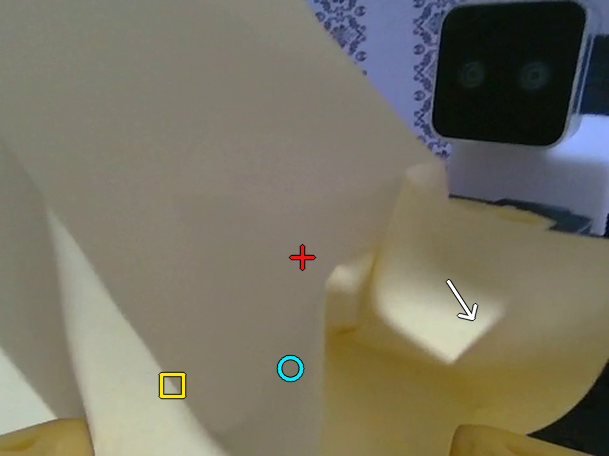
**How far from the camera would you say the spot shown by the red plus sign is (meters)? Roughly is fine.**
about 0.09 m

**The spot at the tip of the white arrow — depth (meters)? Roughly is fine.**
about 0.10 m

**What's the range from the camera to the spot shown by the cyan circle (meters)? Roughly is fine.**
about 0.09 m

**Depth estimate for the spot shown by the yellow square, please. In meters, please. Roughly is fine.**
about 0.08 m

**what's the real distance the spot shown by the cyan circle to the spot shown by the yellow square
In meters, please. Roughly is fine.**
about 0.02 m

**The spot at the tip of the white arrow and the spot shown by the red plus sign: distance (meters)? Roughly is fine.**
about 0.04 m

